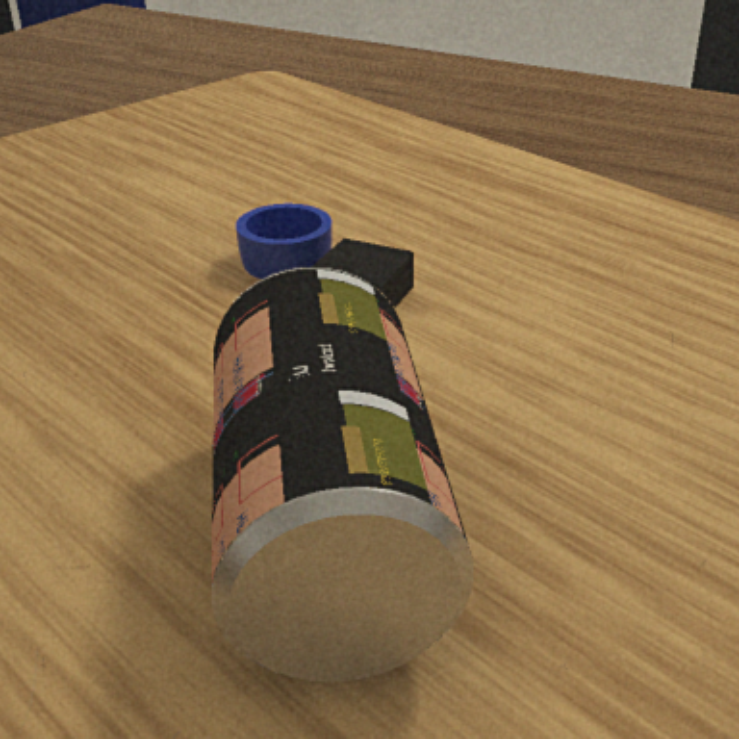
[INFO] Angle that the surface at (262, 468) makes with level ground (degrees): 33
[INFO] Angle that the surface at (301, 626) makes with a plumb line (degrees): 0
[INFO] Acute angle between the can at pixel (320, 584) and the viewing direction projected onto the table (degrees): 7
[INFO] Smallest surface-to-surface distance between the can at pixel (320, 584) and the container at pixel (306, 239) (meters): 0.110
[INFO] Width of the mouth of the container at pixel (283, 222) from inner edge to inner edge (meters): 0.036
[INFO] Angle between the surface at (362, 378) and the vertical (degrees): 71
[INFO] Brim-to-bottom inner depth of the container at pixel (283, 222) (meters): 0.018
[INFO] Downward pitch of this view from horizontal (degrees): 33
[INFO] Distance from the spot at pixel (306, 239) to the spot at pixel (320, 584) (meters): 0.236
